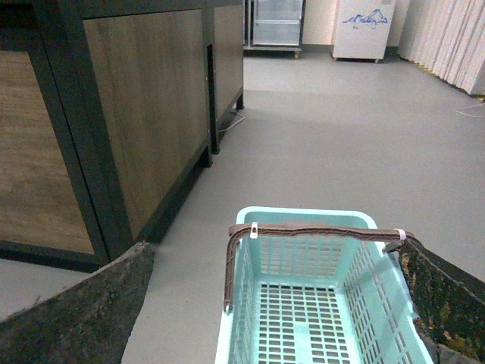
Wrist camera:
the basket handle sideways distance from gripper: Left: 13 millimetres.
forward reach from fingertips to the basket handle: 269 millimetres.
